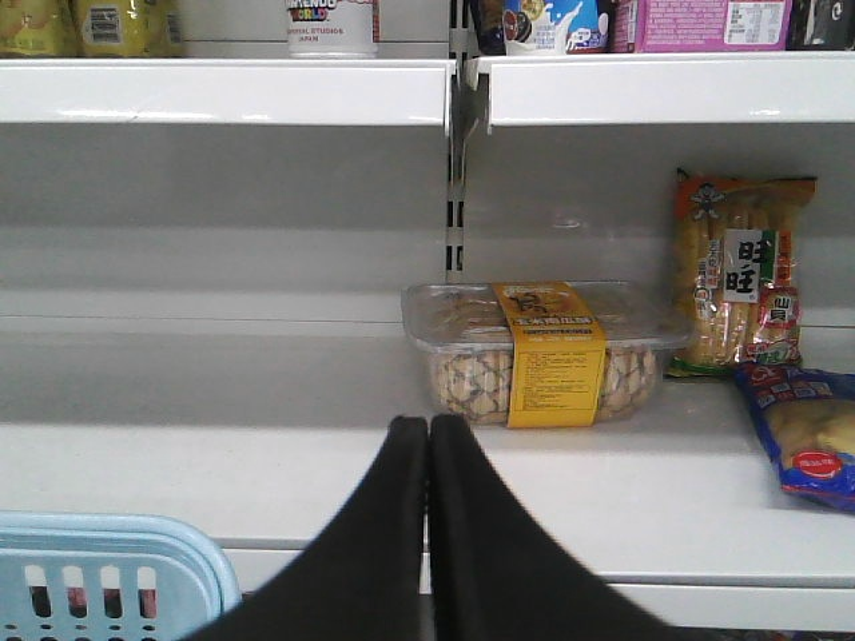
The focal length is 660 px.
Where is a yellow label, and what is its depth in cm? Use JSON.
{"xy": [559, 339], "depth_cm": 51.5}
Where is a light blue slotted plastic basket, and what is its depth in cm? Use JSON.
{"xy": [84, 577], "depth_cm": 31.4}
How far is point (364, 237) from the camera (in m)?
0.715
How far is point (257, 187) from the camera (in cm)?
70.3
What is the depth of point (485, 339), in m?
0.524
